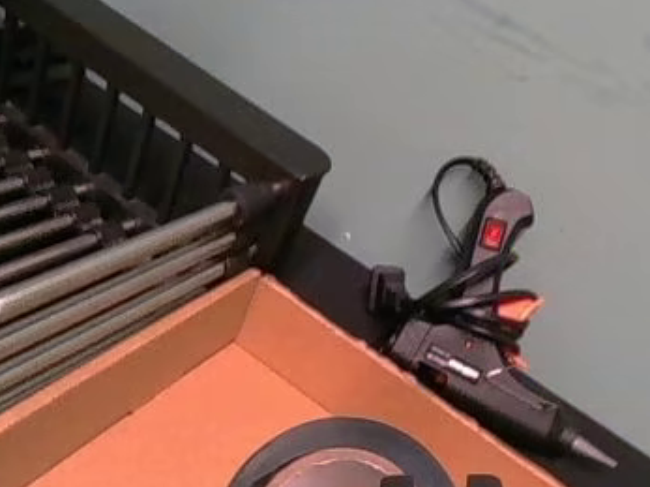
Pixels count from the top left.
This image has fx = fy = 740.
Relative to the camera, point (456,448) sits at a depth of 29.5 centimetres.
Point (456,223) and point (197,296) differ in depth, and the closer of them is point (197,296).
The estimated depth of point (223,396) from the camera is 31.1 centimetres.
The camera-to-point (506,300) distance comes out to 34.9 centimetres.
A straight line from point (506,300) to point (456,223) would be 5.9 centimetres long.
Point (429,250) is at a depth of 40.5 centimetres.
